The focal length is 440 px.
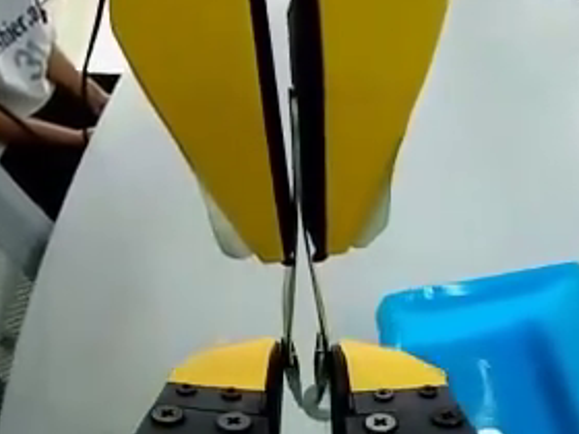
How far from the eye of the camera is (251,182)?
0.064 meters

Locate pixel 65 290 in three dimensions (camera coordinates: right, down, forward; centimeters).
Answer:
(-14.4, 5.2, 25.4)

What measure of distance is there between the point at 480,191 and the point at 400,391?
0.266 meters

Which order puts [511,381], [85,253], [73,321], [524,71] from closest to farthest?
1. [511,381]
2. [73,321]
3. [85,253]
4. [524,71]

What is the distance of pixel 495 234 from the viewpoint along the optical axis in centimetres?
28.3

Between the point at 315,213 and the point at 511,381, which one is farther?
the point at 511,381

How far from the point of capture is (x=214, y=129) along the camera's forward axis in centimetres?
6.0

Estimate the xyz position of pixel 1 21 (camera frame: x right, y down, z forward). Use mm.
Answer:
(-523, -319, 596)

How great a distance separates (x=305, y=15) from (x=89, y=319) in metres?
0.240

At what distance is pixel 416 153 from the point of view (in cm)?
34.2

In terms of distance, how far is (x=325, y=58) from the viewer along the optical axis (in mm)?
58

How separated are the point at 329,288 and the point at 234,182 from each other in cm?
20.5

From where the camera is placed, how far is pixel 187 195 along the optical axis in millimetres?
313

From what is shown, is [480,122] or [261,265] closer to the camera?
[261,265]

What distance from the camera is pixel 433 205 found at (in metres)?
0.304

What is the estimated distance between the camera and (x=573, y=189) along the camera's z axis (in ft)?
1.017

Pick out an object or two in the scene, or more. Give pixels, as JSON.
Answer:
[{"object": "thin tweezers", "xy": [292, 261]}]

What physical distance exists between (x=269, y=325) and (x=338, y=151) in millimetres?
195
